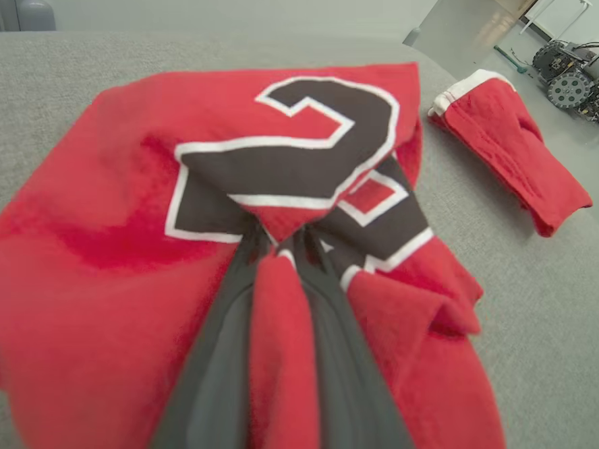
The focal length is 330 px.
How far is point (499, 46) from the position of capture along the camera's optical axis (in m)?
2.312

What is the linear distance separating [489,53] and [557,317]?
2.431 m

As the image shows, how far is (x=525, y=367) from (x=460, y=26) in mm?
2626

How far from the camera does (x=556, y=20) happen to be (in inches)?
115.93

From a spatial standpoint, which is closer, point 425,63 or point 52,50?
point 52,50

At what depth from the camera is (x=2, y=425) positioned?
94 millimetres

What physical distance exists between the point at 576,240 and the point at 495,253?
16.4cm

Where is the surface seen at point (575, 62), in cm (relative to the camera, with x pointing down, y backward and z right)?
(-95.9, -197.2, 162.8)

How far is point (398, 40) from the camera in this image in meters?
0.955

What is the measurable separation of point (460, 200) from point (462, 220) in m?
0.023

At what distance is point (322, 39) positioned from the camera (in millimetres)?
369

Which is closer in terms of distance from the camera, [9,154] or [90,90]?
[9,154]

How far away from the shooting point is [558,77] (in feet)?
6.647

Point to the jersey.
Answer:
(107,257)

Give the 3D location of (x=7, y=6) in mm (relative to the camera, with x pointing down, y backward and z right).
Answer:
(-285, -366, -380)

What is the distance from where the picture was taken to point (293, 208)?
0.263ft

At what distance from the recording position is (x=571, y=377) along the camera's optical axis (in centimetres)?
24.4

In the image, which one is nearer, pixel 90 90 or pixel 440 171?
pixel 90 90
